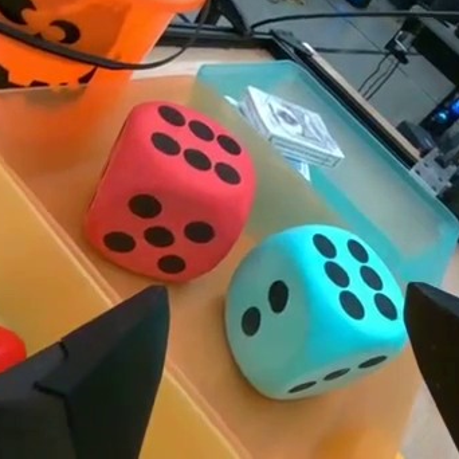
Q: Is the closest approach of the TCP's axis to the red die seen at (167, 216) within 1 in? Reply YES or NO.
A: NO
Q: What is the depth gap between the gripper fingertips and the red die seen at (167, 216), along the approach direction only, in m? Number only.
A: 0.119
